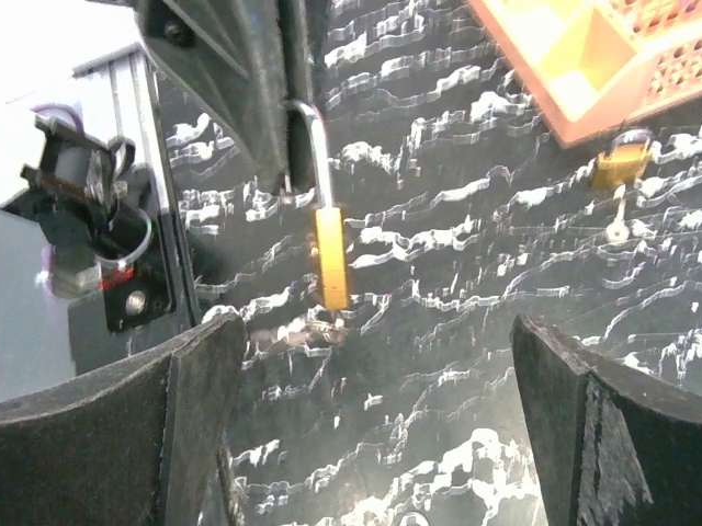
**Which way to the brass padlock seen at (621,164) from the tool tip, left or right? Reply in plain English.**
I'm going with right.

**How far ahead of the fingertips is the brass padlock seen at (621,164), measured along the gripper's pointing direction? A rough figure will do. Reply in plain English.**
Something like 26cm.

